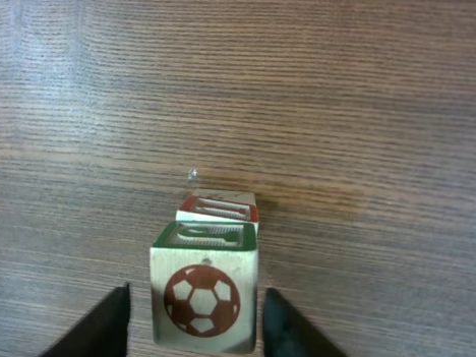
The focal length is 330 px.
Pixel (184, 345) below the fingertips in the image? yes
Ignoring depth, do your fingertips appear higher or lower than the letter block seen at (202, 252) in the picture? lower
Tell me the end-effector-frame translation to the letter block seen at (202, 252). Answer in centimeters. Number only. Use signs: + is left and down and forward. (-0.2, -1.7, 0.1)
